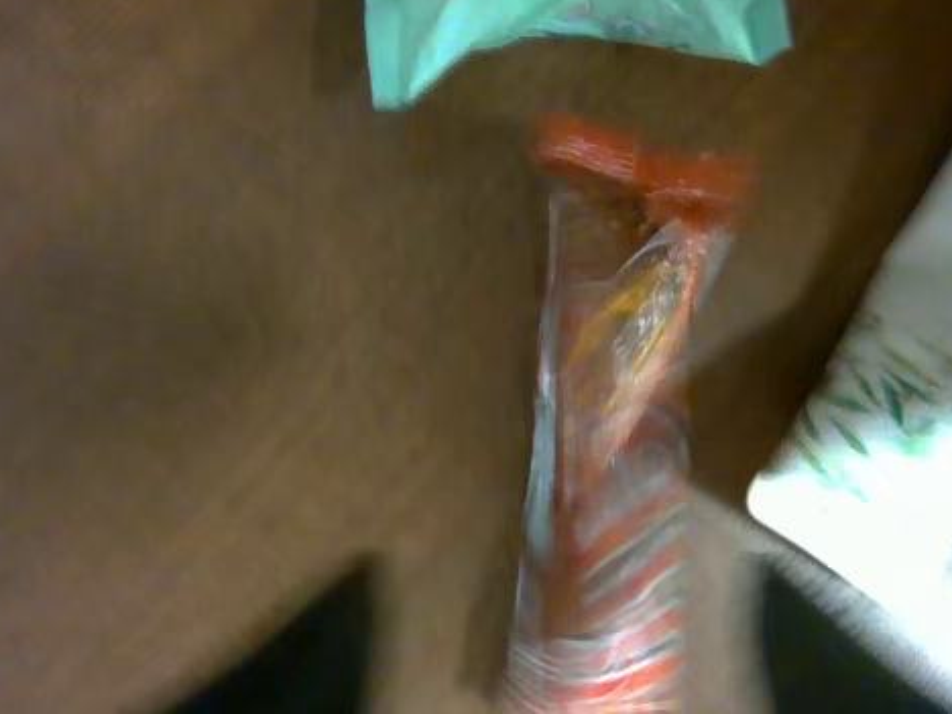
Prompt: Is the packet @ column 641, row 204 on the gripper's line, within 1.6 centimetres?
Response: no

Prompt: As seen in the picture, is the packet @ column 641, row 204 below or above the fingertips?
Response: above

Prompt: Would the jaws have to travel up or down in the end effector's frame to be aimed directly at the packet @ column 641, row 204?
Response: up

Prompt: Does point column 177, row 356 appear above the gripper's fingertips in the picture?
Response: yes

